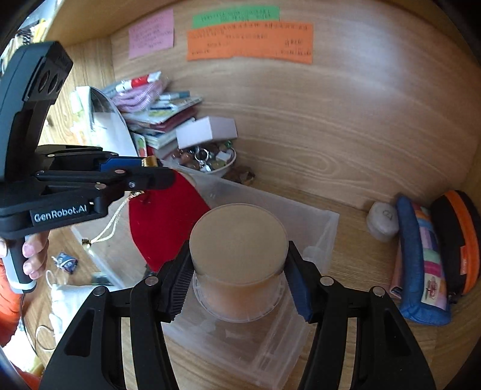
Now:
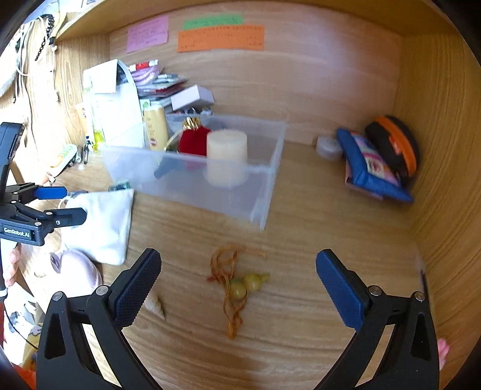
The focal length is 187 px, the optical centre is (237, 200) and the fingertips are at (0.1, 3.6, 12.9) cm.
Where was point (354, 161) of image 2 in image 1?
[411, 275]
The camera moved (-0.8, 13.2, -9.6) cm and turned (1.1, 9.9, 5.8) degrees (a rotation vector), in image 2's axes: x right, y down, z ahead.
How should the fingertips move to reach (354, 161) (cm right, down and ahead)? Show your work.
Same point in image 1: (411, 275)
Lens distortion: too large to triangulate
Depth by eye ≈ 25.1 cm
Right of the camera ≈ 18.7 cm
Down from the camera ≈ -6.2 cm
Offset = (right, down, depth) - fingertips = (18.7, -6.2, 25.1) - (0.1, 3.6, 12.9) = (18.6, -9.8, 12.2) cm
Would the fingertips close on that exact spot? no
